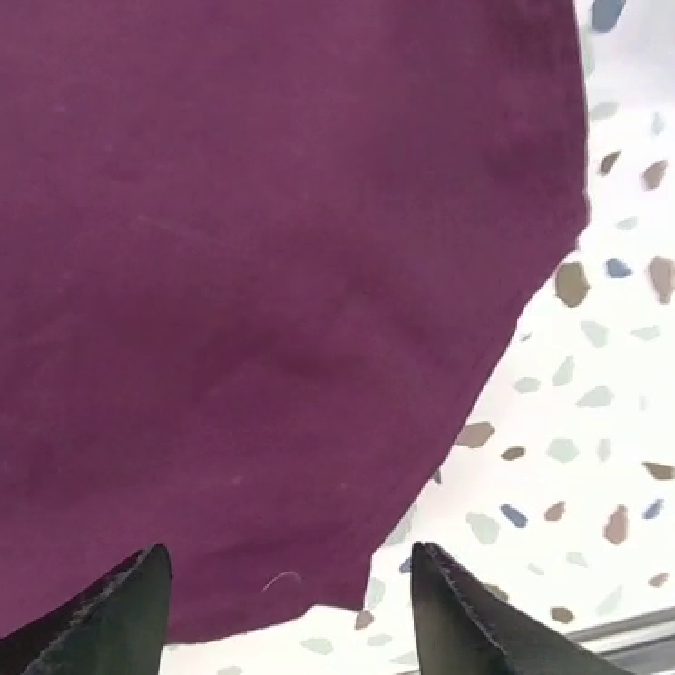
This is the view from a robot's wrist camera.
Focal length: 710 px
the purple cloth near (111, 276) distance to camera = 19.2 cm.
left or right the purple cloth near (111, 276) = Left.
